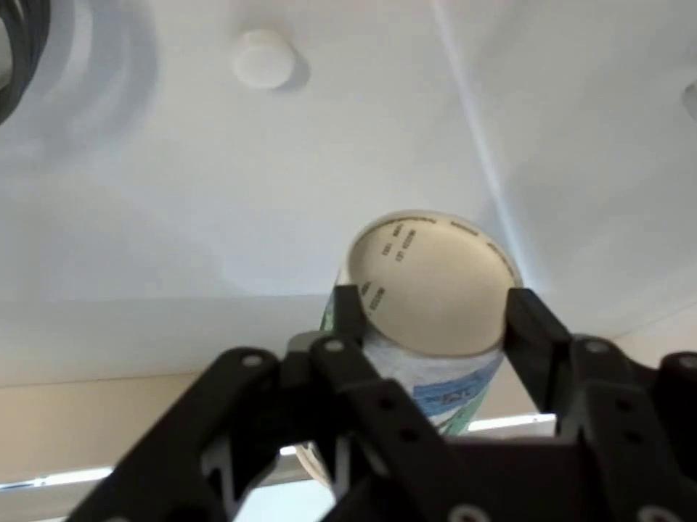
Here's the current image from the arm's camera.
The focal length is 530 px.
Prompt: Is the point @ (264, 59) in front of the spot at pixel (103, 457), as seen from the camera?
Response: yes

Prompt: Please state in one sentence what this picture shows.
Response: A black robotic gripper holds a cylindrical container with a pale, printed circular end in front of a plain white surface.

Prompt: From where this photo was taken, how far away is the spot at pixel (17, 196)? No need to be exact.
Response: approximately 30 centimeters

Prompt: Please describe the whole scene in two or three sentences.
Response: A black mechanical gripper reaches in from the bottom of the view and grasps a cylindrical container with a pale circular end and blue and green markings on its side. Behind it is a smooth white surface bearing a small round white knob-like object, with part of a dark curved object at the upper left. A beige band and bright areas are visible toward the bottom.

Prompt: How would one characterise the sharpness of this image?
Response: Somewhat soft and slightly blurry.

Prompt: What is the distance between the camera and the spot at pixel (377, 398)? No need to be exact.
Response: approximately 10 centimeters

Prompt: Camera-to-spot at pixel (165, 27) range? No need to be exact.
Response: approximately 22 centimeters

